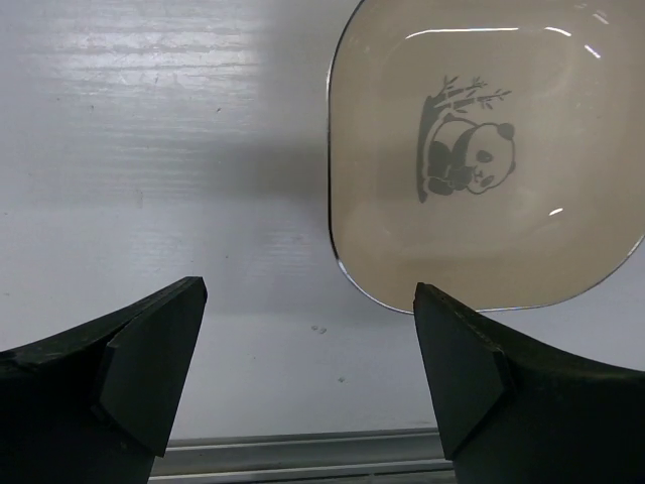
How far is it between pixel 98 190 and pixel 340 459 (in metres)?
0.232

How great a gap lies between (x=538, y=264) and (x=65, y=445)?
8.81 inches

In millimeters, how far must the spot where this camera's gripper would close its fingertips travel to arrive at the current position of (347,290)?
70

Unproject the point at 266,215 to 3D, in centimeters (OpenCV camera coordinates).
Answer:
(-2.7, -1.5, 19.5)

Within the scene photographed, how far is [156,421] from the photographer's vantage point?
0.111m

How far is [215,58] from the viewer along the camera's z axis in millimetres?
164

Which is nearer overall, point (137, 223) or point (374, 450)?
point (137, 223)

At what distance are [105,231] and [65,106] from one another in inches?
2.29

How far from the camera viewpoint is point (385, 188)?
7.61 inches

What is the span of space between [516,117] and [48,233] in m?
0.230

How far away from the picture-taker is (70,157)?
0.176 meters

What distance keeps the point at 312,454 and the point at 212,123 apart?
0.226 meters

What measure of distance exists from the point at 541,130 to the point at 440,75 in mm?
58

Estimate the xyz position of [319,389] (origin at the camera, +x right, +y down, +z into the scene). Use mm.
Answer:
(-2, 89, 245)

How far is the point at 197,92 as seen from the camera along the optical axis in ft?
0.555

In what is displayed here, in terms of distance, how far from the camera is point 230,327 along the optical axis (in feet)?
0.725

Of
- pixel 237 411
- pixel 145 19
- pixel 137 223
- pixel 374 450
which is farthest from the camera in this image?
pixel 374 450

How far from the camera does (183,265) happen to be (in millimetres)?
203

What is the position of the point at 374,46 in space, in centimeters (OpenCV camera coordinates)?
(2.2, -8.4, 16.7)

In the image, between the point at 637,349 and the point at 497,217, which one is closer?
the point at 497,217

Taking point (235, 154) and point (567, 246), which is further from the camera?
point (567, 246)

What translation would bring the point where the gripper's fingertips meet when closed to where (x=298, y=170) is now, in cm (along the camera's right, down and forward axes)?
(-0.5, -5.2, 3.7)

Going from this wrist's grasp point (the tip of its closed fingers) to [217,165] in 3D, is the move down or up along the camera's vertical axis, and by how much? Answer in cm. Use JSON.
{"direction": "up", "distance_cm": 5.4}

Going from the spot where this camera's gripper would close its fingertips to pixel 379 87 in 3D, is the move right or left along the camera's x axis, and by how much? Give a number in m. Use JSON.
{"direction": "right", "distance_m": 0.031}

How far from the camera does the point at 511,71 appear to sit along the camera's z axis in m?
0.175

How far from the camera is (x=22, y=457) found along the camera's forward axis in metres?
0.065

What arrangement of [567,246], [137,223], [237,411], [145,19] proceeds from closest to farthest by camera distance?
1. [145,19]
2. [137,223]
3. [567,246]
4. [237,411]
